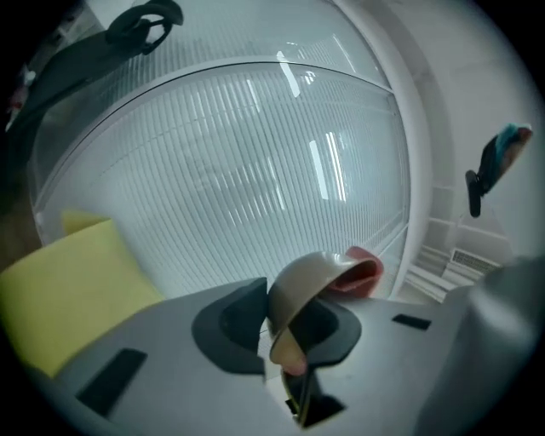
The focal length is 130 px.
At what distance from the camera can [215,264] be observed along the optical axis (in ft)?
1.32

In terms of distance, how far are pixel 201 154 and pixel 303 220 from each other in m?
0.41

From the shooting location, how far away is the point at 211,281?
41.1cm

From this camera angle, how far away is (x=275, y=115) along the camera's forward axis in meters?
0.35

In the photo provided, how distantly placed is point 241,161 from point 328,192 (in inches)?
13.54

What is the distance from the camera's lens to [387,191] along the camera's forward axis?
2.097 feet

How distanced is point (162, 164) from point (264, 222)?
1.198ft

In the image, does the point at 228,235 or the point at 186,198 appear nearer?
the point at 186,198

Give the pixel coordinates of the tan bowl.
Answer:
[301,285]

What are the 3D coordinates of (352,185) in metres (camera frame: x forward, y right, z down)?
(0.520, 0.364, -0.145)

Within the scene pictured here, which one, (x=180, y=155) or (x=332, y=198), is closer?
(x=180, y=155)

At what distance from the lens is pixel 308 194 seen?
456 mm

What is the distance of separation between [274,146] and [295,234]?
0.32 metres

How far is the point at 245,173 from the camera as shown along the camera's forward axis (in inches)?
14.64

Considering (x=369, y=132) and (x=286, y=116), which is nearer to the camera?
(x=286, y=116)

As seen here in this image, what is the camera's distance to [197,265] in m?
0.38

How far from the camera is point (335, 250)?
0.58 metres

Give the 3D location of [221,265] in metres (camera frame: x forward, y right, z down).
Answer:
(0.411, -0.175, 0.166)
